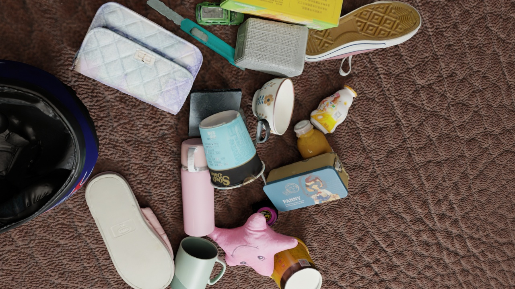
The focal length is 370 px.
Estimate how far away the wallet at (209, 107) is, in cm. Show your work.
Edges: (189, 110), (239, 110)
Physical size parallel to the image plane ≈ 9.6 cm
Size in the image = 239 − 189 = 50 px
Distance = focal length × physical size ÷ size in the image = 370 × 9.6 ÷ 50 = 71.0 cm
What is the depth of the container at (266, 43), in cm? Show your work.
Edges: (236, 42), (305, 53)
Physical size parallel to the image plane ≈ 13.2 cm
Size in the image = √((305 − 236)² + (53 − 42)²) = 70 px
Distance = focal length × physical size ÷ size in the image = 370 × 13.2 ÷ 70 = 69.8 cm
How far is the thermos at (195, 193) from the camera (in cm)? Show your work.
Edges: (195, 138), (200, 236)
Physical size parallel to the image plane ≈ 20.0 cm
Size in the image = √((200 − 195)² + (236 − 138)²) = 98 px
Distance = focal length × physical size ÷ size in the image = 370 × 20.0 ÷ 98 = 75.5 cm
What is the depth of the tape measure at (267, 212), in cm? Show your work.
Edges: (255, 202), (276, 221)
Physical size parallel to the image plane ≈ 6.4 cm
Size in the image = √((276 − 255)² + (221 − 202)²) = 28 px
Distance = focal length × physical size ÷ size in the image = 370 × 6.4 ÷ 28 = 84.6 cm
